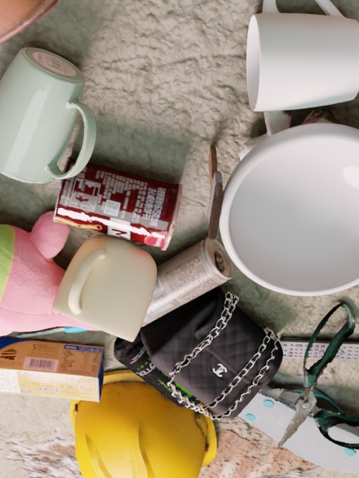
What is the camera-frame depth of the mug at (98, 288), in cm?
76.1
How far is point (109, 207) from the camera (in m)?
0.700
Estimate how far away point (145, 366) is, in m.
0.890
